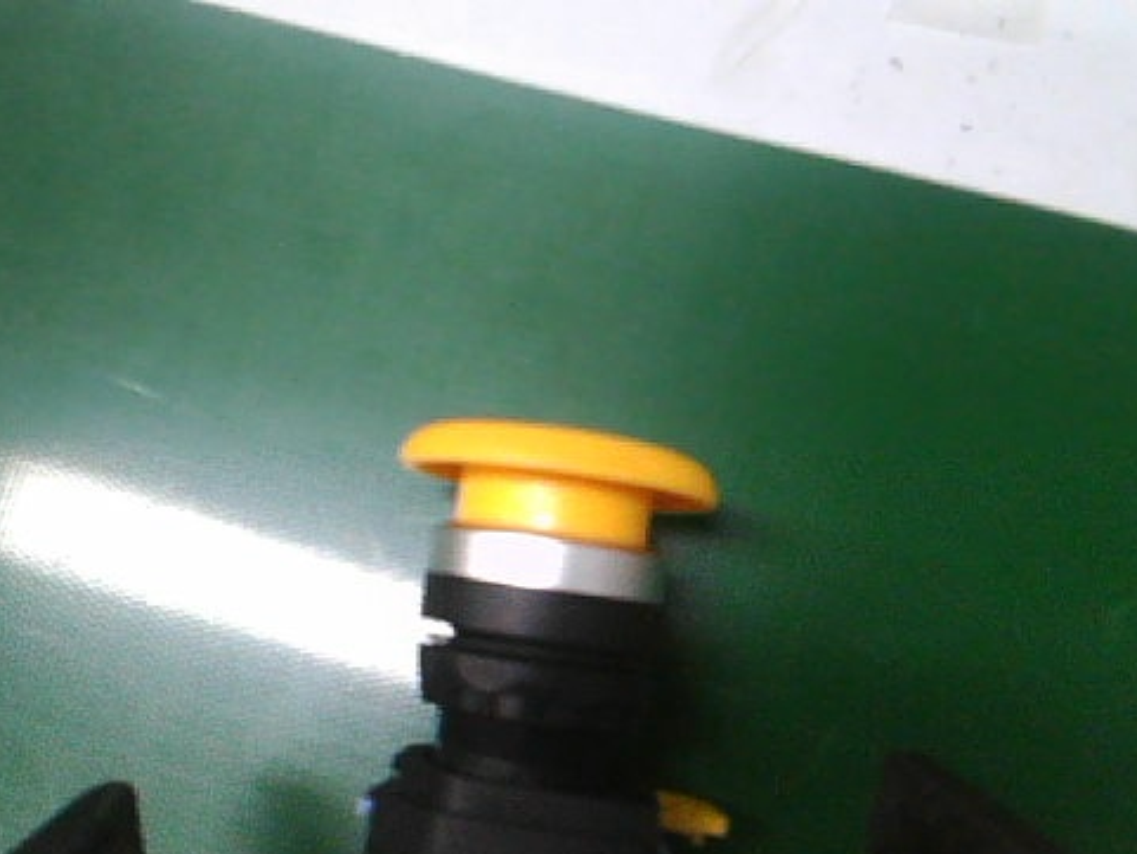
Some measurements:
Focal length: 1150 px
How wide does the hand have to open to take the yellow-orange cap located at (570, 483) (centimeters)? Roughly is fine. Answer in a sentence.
In reality, the yellow-orange cap located at (570, 483) is 1 cm wide.
